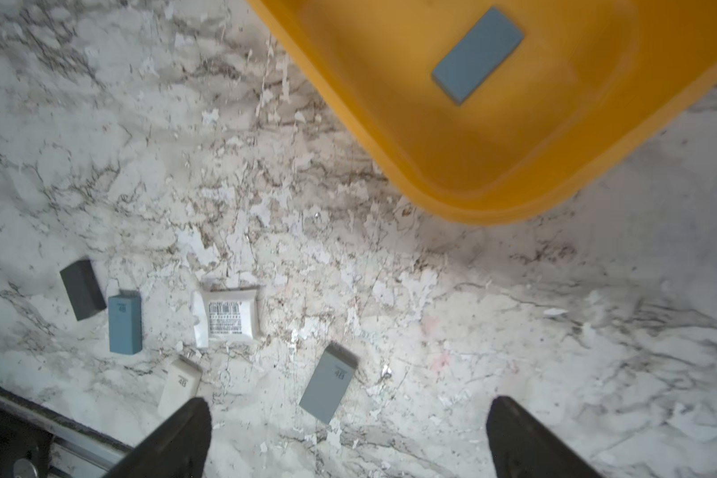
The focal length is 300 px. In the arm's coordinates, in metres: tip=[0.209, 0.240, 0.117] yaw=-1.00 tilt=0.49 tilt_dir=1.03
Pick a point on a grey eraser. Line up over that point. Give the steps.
Grey eraser: at (328, 383)
Spot straight below the gripper: (380, 320)
Offset right in the picture ≈ -0.035 m
Offset up in the picture ≈ -0.041 m
Picture right, in the arm's axes = (cos(yaw), sin(yaw)) = (cos(-1.00), sin(-1.00)) = (0.540, -0.841)
Picture up, in the arm's axes = (-sin(yaw), cos(yaw)) = (0.841, 0.540)
Move = offset right * picture right + offset up * picture up = -0.035 * (0.540, -0.841) + (-0.041) * (0.841, 0.540) = (-0.053, 0.007) m
New position = tip + move = (0.209, 0.240) + (-0.053, 0.007) = (0.156, 0.247) m
Distance to move = sqrt((-0.053)^2 + 0.007^2) = 0.053 m
Lined up to begin with (within 0.02 m)? 0.053 >= 0.02, so no
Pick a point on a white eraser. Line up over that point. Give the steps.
White eraser: at (180, 385)
Spot straight below the gripper: (380, 320)
Offset right in the picture ≈ -0.157 m
Offset up in the picture ≈ -0.057 m
Picture right, in the arm's axes = (cos(yaw), sin(yaw)) = (cos(-1.00), sin(-1.00)) = (0.540, -0.841)
Picture up, in the arm's axes = (-sin(yaw), cos(yaw)) = (0.841, 0.540)
Move = offset right * picture right + offset up * picture up = -0.157 * (0.540, -0.841) + (-0.057) * (0.841, 0.540) = (-0.133, 0.101) m
New position = tip + move = (0.209, 0.240) + (-0.133, 0.101) = (0.076, 0.341) m
Distance to move = sqrt((-0.133)^2 + 0.101^2) = 0.167 m
Lined up to begin with (within 0.02 m)? 0.167 >= 0.02, so no
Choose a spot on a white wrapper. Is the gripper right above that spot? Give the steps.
White wrapper: at (226, 318)
Spot straight below the gripper: (380, 320)
Offset right in the picture ≈ -0.113 m
Offset up in the picture ≈ -0.004 m
Picture right, in the arm's axes = (cos(yaw), sin(yaw)) = (cos(-1.00), sin(-1.00)) = (0.540, -0.841)
Picture up, in the arm's axes = (-sin(yaw), cos(yaw)) = (0.841, 0.540)
Move = offset right * picture right + offset up * picture up = -0.113 * (0.540, -0.841) + (-0.004) * (0.841, 0.540) = (-0.064, 0.093) m
New position = tip + move = (0.209, 0.240) + (-0.064, 0.093) = (0.145, 0.333) m
Distance to move = sqrt((-0.064)^2 + 0.093^2) = 0.113 m
Lined up (within 0.02 m)? 0.113 >= 0.02, so no
